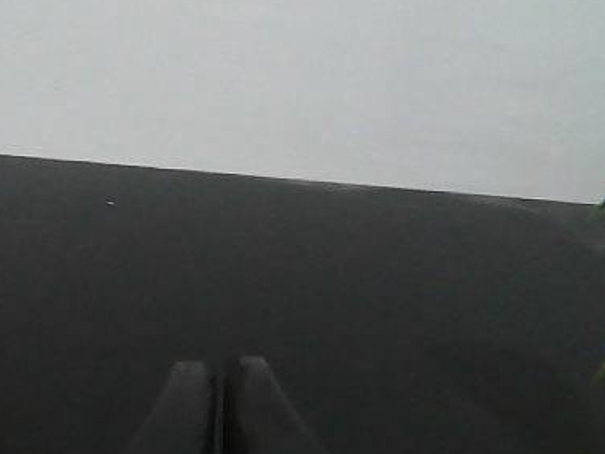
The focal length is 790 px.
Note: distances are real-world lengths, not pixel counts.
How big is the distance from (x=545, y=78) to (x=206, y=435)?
844 millimetres

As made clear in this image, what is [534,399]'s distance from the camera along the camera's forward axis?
0.52m

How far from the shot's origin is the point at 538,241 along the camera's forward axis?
783 millimetres

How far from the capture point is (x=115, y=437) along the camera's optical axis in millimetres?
416

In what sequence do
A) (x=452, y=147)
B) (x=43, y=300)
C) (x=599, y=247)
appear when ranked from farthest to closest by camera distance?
(x=452, y=147) > (x=599, y=247) > (x=43, y=300)

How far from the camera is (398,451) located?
44.5cm

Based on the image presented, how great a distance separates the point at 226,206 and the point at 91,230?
0.15 metres

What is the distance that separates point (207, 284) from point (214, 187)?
230 millimetres

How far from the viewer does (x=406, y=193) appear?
2.854 ft

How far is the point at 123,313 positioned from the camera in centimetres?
54.5

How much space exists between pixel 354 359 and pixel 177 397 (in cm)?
43.7

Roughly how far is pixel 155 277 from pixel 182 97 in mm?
298

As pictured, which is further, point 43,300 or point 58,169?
point 58,169

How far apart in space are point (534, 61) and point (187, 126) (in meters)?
0.37

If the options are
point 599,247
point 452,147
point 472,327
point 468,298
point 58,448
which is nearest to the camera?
point 58,448

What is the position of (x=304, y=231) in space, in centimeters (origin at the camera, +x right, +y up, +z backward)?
(0.2, -0.5, -73.2)

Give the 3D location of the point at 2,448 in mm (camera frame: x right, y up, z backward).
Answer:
(-153, -113, -392)

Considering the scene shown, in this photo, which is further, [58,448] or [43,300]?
[43,300]

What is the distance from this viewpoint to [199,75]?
2.734ft

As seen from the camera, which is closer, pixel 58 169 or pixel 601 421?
pixel 601 421

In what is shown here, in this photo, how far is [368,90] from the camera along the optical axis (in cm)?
85.7

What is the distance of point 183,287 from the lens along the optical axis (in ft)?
1.95

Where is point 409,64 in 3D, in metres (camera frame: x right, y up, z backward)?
(0.113, 0.172, -0.852)
